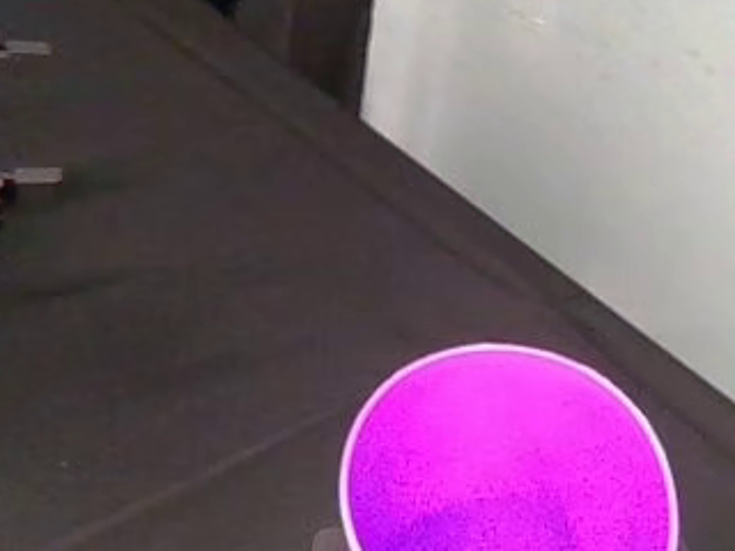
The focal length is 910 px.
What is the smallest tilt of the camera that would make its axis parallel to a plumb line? 52°.
